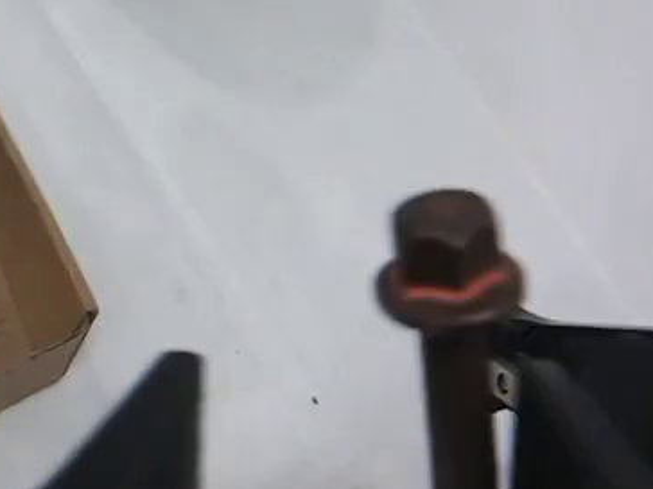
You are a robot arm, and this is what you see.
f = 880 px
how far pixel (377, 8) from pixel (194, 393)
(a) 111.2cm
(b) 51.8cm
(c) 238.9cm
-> (b)
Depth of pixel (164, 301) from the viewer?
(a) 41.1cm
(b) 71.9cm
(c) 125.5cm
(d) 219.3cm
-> (a)
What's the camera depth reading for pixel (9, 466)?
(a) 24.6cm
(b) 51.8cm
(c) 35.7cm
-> (c)
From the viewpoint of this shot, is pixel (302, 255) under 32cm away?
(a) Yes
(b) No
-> (b)
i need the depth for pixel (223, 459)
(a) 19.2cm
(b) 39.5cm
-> (b)
